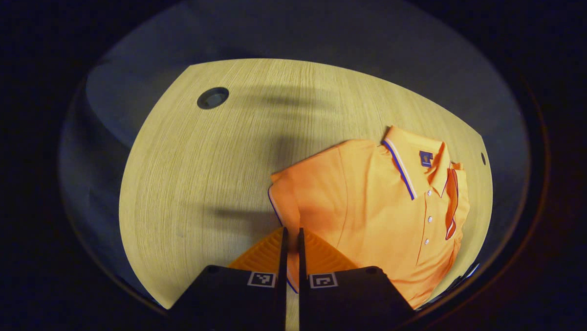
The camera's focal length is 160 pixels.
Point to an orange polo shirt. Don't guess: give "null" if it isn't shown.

(371,207)

